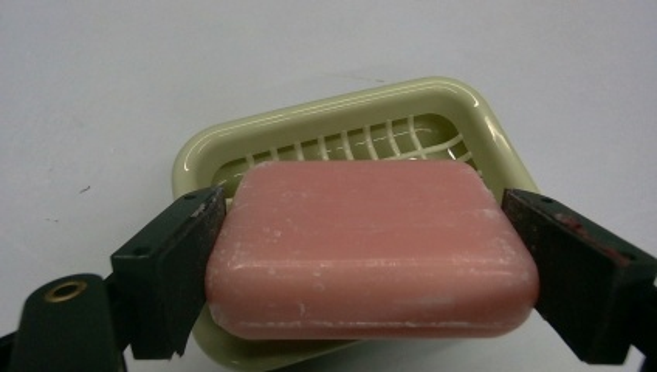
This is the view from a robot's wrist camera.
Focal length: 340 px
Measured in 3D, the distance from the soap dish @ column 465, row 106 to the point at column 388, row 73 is 5.8 cm.
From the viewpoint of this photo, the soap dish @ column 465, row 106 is 13.3 cm away.
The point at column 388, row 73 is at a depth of 17.8 cm.
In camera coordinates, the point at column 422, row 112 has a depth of 14.1 cm.
